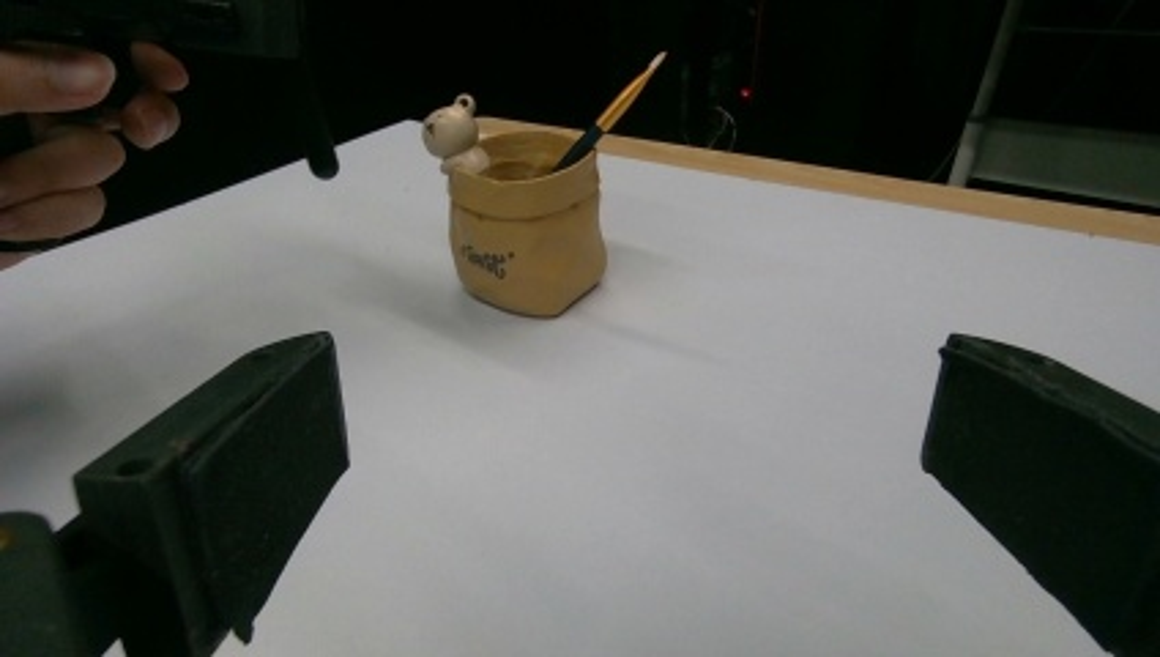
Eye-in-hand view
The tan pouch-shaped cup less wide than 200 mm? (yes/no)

yes

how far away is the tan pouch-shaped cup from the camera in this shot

288 mm

